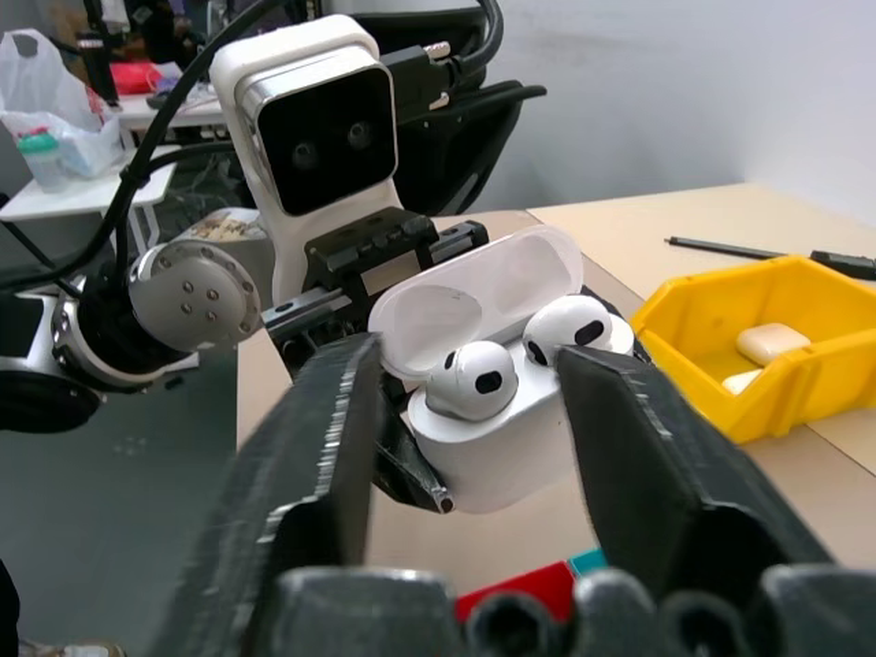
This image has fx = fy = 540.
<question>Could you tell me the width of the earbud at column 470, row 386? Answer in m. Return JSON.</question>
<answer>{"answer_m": 0.018}</answer>
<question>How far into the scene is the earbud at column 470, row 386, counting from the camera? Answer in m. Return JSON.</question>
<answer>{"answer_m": 0.107}</answer>
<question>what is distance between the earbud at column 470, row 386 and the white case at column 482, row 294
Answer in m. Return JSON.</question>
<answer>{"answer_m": 0.024}</answer>
